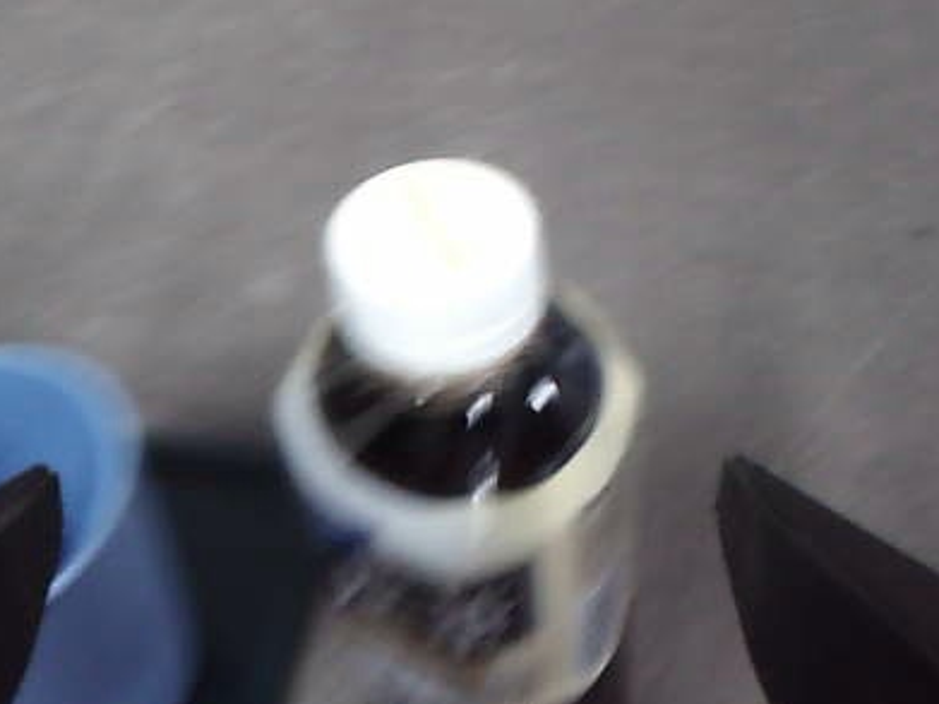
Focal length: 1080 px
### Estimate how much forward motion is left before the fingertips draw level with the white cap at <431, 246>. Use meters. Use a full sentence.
Measured along the approach axis, the fingertips are short of the white cap at <431, 246> by 0.038 meters.

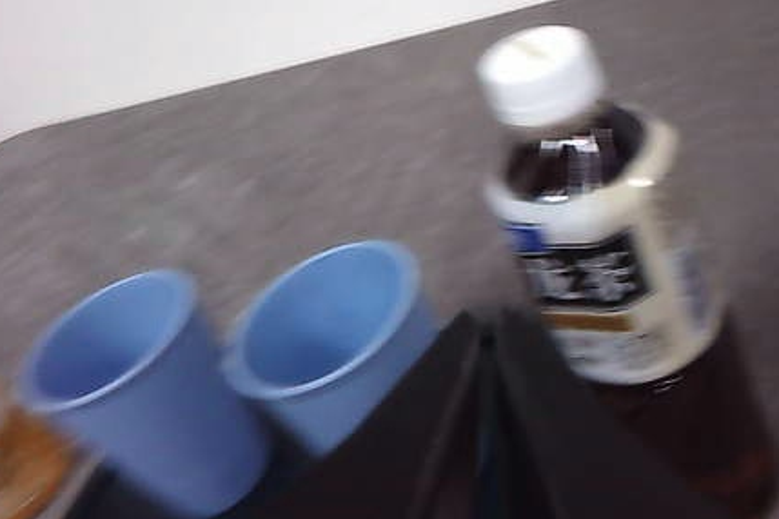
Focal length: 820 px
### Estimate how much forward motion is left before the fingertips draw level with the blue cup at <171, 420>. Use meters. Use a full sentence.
Measured along the approach axis, the fingertips are short of the blue cup at <171, 420> by 0.193 meters.

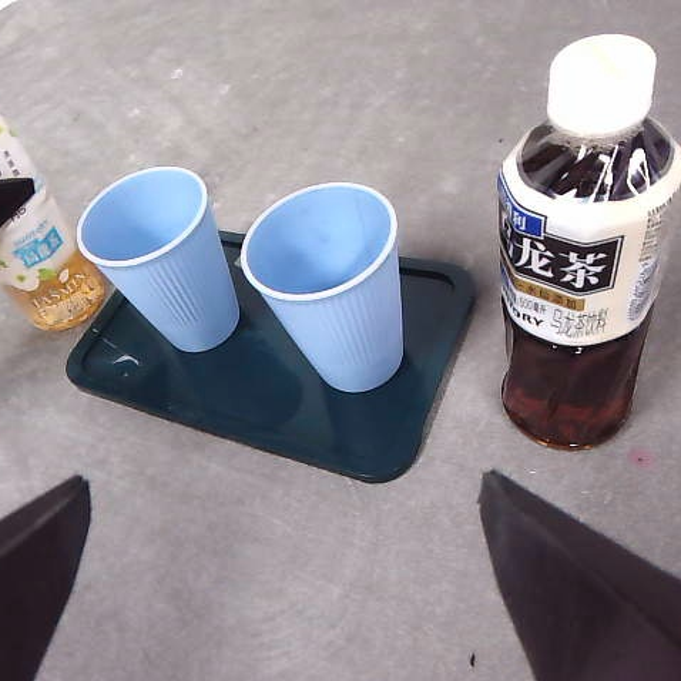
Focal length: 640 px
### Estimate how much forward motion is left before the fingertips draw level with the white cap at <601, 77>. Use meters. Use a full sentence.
Measured along the approach axis, the fingertips are short of the white cap at <601, 77> by 0.112 meters.

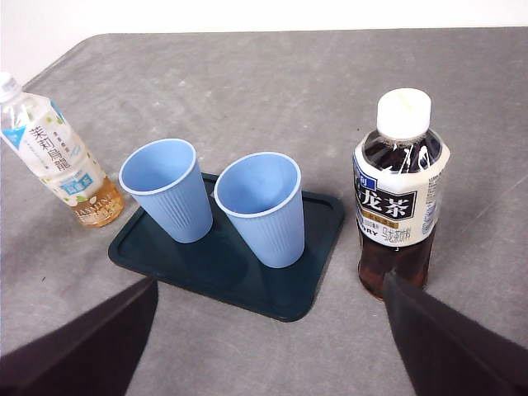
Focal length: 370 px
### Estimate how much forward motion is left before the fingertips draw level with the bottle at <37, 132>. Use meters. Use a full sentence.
Measured along the approach axis, the fingertips are short of the bottle at <37, 132> by 0.275 meters.

